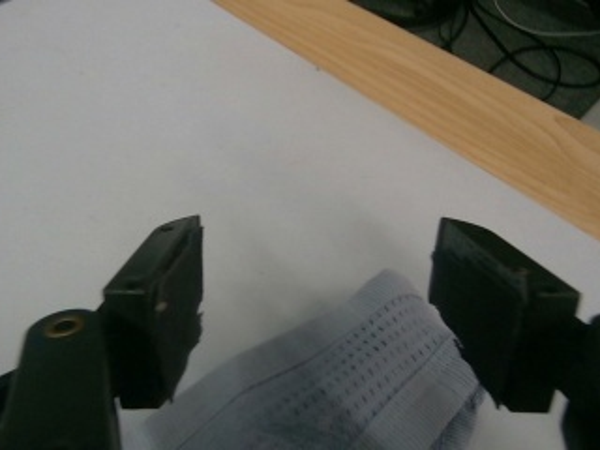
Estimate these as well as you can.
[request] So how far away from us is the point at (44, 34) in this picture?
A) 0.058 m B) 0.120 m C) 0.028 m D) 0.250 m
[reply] D)
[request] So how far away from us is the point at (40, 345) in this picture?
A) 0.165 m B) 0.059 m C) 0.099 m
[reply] B)
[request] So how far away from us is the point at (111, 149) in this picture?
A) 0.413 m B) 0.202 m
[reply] B)
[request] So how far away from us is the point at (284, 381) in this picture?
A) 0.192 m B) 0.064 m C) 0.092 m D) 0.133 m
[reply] D)
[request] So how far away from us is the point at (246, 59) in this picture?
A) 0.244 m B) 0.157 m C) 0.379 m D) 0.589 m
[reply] A)
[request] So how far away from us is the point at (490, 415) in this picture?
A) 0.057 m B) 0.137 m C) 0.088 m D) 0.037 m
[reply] B)
